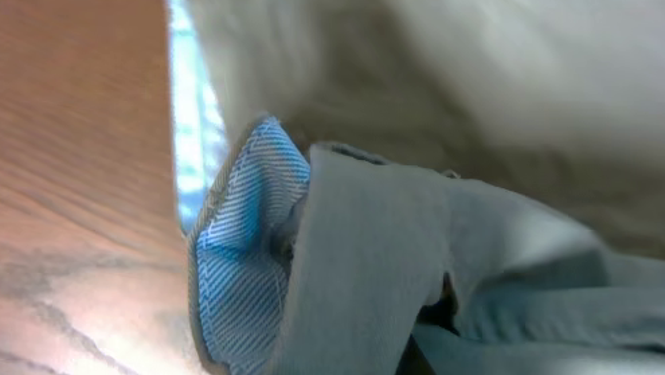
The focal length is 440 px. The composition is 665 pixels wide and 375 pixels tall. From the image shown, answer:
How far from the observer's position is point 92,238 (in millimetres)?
273

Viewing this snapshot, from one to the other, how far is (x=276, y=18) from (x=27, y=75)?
0.158 metres

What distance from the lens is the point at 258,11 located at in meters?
0.306

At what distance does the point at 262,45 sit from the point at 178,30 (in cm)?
5.6

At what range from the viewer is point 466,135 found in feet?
1.119

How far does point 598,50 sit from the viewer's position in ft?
1.247

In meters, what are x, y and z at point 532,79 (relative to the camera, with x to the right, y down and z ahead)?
(0.171, -0.092, 0.360)

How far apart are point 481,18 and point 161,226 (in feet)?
0.960

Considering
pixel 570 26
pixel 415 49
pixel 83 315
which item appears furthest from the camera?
pixel 570 26

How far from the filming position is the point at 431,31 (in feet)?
1.111

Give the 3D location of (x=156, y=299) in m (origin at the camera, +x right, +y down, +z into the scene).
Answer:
(-0.110, 0.070, 0.281)

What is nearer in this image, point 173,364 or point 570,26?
point 173,364

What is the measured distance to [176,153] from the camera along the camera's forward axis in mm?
288

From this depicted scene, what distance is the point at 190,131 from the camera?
0.291 meters

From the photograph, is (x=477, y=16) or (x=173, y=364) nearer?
(x=173, y=364)

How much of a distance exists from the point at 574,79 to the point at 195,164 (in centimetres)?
32.4

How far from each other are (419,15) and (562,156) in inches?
6.72

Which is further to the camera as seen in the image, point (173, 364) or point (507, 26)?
point (507, 26)

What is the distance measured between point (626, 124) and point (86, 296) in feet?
1.479

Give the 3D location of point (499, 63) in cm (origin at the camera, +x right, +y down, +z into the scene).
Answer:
(13.9, -10.3, 35.2)

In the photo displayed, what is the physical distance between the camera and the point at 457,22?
0.345m

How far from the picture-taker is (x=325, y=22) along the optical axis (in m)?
0.318

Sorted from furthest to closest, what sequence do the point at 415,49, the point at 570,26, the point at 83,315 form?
the point at 570,26, the point at 415,49, the point at 83,315
